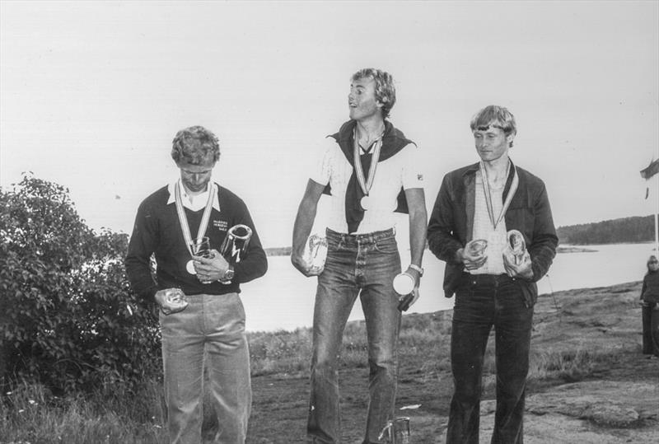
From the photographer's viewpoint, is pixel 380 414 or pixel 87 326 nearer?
pixel 380 414

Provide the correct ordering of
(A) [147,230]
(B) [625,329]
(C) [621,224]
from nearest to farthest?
1. (A) [147,230]
2. (C) [621,224]
3. (B) [625,329]

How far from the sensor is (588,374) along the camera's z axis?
1082cm

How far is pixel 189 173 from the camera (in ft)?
18.2

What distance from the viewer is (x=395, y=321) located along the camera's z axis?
19.3 feet

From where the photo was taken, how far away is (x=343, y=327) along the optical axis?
19.6 feet

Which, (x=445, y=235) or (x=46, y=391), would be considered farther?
(x=46, y=391)

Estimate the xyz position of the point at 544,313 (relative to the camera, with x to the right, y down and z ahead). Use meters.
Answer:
(3.40, 1.44, 15.88)

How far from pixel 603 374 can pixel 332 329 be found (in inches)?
231

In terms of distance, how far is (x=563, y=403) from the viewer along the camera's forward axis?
872 cm

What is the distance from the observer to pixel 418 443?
7594 mm

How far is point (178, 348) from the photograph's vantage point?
17.8 feet

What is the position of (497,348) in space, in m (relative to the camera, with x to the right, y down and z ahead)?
(1.00, 0.75, 5.98)

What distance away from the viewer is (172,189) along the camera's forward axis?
5629 millimetres

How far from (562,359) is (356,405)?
300cm

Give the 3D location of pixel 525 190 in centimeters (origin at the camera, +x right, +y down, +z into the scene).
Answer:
(118, -19, 603)

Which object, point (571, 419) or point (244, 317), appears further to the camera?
point (571, 419)

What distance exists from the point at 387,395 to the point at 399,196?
119cm

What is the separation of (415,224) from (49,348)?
4.05m

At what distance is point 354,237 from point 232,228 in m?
0.75

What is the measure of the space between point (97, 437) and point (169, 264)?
2.76m

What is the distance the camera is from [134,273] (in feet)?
18.0

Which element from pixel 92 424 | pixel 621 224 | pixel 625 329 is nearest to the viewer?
pixel 92 424
